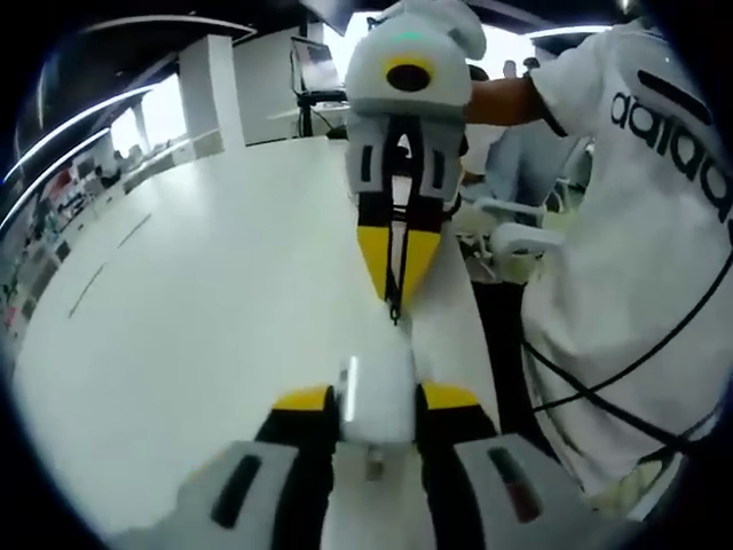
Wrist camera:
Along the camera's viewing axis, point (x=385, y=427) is 8.2 cm out.
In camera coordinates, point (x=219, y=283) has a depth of 19.6 cm.
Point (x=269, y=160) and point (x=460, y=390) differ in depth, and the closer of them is point (x=460, y=390).
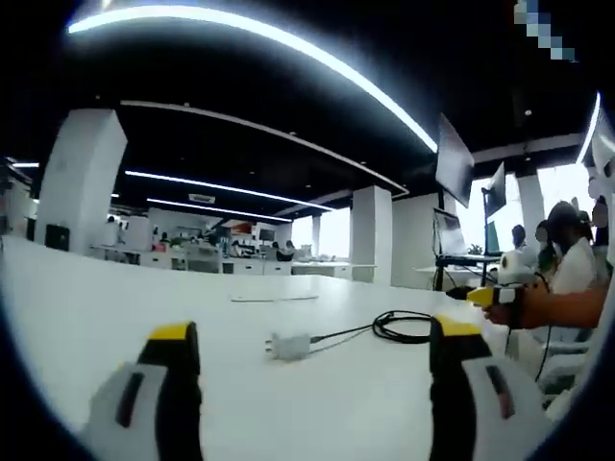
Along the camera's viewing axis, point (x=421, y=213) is 484.1 cm out.
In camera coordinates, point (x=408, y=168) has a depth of 388.0 cm.
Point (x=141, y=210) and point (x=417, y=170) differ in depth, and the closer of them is point (x=417, y=170).
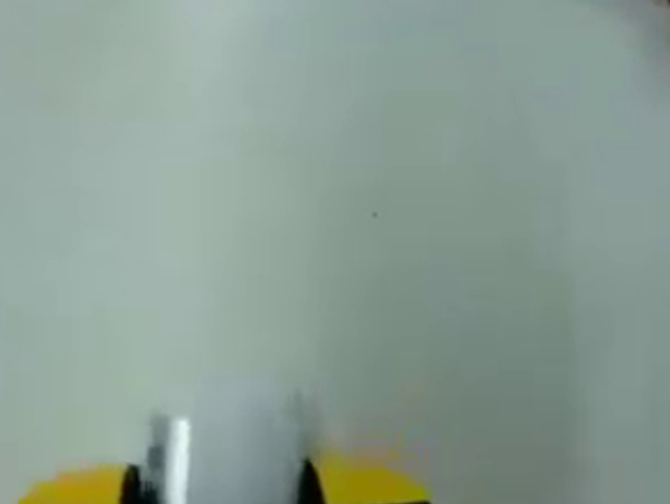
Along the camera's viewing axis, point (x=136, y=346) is 14.1 cm out.
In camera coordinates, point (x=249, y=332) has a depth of 15.0 cm.
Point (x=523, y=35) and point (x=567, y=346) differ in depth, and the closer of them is point (x=567, y=346).
